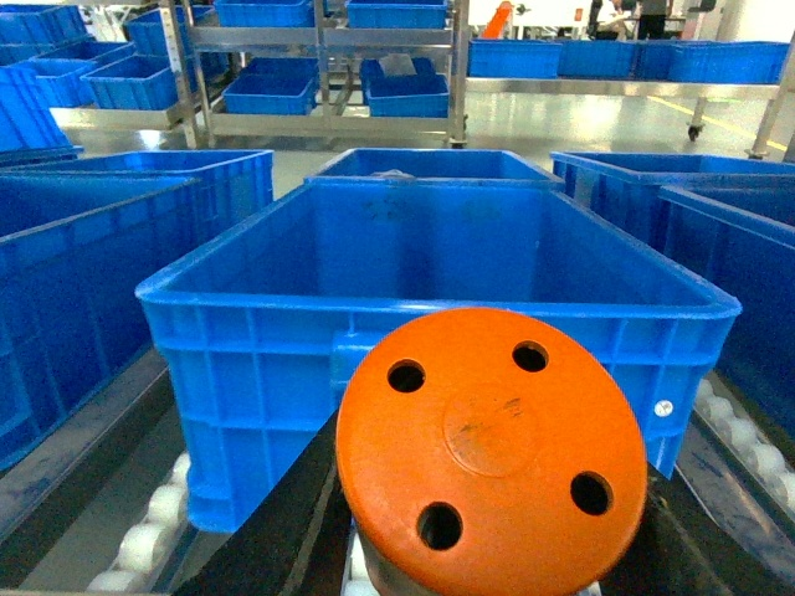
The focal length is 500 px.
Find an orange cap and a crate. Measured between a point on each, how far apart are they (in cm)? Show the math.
Orange cap: pixel (492, 456), depth ~ 6.4 cm
Crate: pixel (268, 316), depth ~ 25.1 cm
Difference across the image ~ 8.2 cm
Depth difference = 25.1 - 6.4 = 18.7 cm
Distance = sqrt(difference across the image**2 + depth difference**2) = sqrt(8.2**2 + 18.7**2) = 20.4 cm
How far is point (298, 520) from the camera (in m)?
0.06
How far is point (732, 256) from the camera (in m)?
0.51
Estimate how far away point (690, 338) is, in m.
0.25
